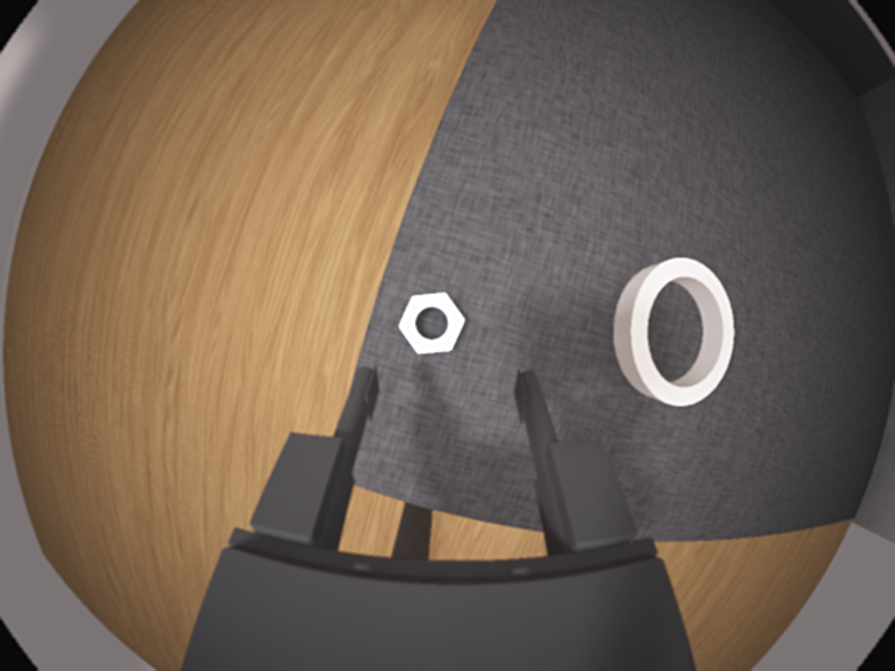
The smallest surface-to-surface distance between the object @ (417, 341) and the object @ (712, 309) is 10.3 centimetres.
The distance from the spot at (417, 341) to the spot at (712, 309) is 21.5 centimetres.
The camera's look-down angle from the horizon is 89 deg.
